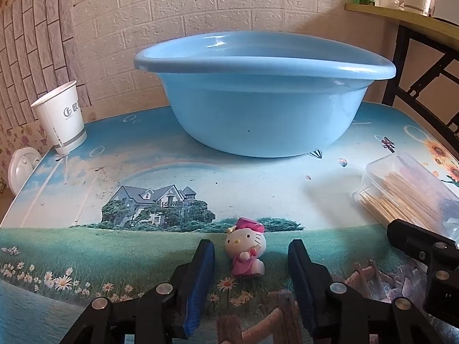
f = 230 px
The breadth of the figurine is about 2.2 centimetres.
Of the two, the blue basin and the paper cup seen at [70, 131], the one nearest the camera is the blue basin.
The straight-line distance between the paper cup seen at [70, 131] and the figurine seen at [245, 243] is 26.7 centimetres.
Measured from the camera, the figurine is 11.8 centimetres away.
